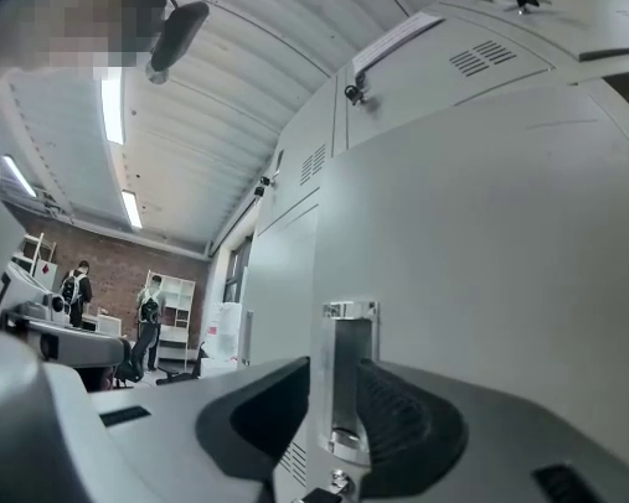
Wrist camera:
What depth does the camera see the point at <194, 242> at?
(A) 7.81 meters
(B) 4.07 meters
B

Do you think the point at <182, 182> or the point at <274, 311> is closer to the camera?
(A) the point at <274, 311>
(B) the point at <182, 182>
A

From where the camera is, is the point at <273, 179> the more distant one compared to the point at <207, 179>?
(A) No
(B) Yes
A

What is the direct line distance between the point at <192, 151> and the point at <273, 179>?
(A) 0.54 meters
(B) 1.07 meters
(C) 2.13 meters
C

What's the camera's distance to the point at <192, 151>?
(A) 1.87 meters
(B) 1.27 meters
A

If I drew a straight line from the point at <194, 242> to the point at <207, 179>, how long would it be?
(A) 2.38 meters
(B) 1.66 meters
A

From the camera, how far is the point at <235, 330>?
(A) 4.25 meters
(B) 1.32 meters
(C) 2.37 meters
B

